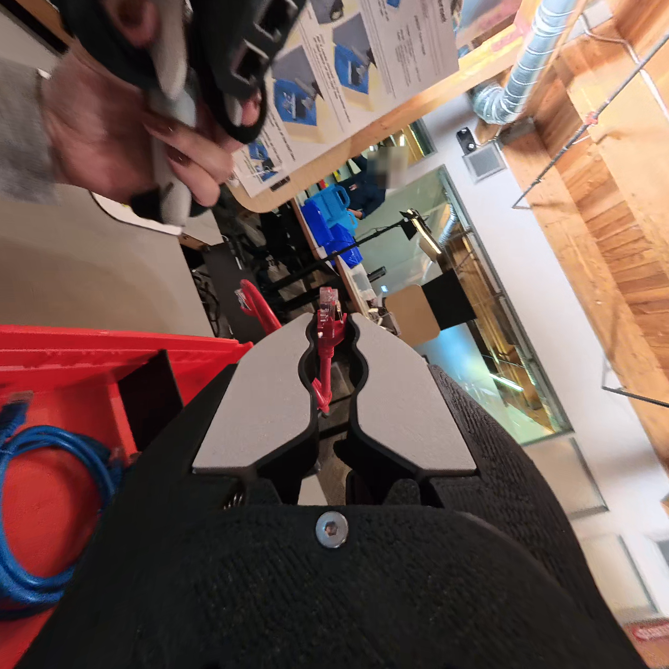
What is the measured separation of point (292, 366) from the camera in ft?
0.31

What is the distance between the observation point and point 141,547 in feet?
0.17

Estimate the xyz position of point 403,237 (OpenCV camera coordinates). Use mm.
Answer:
(947, -1336, 3864)

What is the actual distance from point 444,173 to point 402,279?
1461 millimetres

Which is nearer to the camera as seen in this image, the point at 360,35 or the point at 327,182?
the point at 360,35

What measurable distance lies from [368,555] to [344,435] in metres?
2.98

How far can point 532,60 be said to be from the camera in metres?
2.01

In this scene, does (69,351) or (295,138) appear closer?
(69,351)

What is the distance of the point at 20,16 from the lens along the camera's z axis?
1.365ft

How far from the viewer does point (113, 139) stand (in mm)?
169

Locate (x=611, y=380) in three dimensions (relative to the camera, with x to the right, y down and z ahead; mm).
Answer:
(3220, 537, 3265)

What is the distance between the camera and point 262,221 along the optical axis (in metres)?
2.25

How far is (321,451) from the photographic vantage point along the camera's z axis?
8.062 feet

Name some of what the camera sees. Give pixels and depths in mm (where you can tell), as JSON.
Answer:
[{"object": "coiled blue cable", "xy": [59, 438]}, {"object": "red network cable", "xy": [325, 365]}, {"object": "black box", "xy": [259, 47], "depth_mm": 114}, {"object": "red bin", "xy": [90, 362], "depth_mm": 247}]

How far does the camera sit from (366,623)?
4.0 cm

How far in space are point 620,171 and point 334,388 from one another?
3.22 meters

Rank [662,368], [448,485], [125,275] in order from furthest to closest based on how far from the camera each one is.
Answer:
[662,368], [125,275], [448,485]

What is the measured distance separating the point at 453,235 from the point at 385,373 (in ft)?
14.38
